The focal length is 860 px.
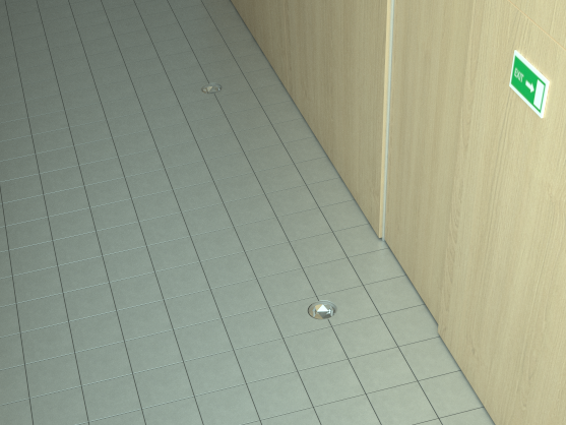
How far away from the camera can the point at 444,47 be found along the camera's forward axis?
4850 mm

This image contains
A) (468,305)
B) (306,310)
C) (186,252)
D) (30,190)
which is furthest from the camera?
(30,190)

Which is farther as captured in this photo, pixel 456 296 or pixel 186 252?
pixel 186 252

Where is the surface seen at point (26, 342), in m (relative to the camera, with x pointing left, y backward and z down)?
(1.66, -5.61, 0.80)

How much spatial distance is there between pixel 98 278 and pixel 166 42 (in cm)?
363

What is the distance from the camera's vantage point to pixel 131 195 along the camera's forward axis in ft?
22.9

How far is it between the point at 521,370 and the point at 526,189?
895mm

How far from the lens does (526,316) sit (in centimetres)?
423

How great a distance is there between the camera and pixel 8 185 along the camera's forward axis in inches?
285

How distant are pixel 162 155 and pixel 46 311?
79.0 inches

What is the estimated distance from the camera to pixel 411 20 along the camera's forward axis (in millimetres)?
5243

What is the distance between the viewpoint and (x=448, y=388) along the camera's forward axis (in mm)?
5027

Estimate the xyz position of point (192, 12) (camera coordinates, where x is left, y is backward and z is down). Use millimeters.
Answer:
(913, -9691, -1879)

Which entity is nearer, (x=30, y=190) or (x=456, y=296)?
(x=456, y=296)

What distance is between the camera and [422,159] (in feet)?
17.6

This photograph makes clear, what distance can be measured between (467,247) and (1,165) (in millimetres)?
4279

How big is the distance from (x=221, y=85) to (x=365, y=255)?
2812 mm

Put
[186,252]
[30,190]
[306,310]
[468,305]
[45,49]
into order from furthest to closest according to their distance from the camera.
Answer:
[45,49], [30,190], [186,252], [306,310], [468,305]

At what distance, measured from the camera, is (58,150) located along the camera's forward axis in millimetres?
7618

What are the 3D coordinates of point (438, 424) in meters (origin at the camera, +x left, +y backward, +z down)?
(-0.88, -4.79, 1.15)

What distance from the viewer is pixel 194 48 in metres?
9.03

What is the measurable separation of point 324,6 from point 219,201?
4.82 ft

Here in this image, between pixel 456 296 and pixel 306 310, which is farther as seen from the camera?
pixel 306 310
